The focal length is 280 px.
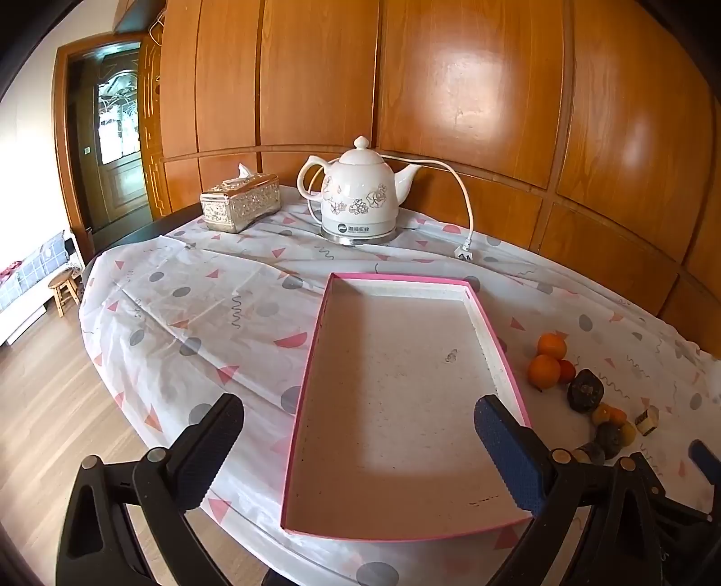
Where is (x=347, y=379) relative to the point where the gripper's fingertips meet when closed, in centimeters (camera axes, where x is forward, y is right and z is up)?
(12.9, -1.0, -2.7)

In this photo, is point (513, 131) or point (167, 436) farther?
point (513, 131)

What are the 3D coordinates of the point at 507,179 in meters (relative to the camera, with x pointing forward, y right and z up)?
(0.436, 0.290, 0.263)

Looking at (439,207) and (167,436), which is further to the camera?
(439,207)

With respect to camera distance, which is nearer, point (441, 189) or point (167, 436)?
point (167, 436)

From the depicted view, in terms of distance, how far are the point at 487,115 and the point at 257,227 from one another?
53.2 centimetres

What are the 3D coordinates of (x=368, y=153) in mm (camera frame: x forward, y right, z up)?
(438, 19, 287)

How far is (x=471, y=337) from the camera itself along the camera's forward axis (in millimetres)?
308

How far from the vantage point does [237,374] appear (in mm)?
256

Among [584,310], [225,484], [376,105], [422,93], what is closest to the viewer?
[225,484]

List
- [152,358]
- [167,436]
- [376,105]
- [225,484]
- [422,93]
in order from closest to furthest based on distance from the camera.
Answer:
[225,484]
[167,436]
[152,358]
[422,93]
[376,105]

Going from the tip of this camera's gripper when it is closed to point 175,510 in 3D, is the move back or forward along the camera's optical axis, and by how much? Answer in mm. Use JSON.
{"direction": "back", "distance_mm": 89}

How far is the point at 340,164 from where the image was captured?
44.4 centimetres

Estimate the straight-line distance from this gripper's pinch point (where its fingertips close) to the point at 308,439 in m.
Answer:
0.109

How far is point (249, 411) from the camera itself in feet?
0.736

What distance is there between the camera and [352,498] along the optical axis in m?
0.170

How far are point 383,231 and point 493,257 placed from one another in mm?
221

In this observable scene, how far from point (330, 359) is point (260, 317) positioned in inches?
4.55

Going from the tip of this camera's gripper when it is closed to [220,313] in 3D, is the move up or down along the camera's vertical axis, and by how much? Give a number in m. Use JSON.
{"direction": "up", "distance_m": 0.035}

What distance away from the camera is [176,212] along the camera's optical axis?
70.0cm

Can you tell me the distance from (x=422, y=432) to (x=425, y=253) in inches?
11.48

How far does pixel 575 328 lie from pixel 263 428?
0.452 metres

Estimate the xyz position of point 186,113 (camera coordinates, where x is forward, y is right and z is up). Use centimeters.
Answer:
(72.0, -68.4, 79.7)

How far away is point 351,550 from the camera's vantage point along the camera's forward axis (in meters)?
0.143

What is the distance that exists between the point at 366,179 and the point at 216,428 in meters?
0.449

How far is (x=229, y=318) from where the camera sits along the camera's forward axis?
32.6 centimetres

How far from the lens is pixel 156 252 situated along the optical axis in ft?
1.587
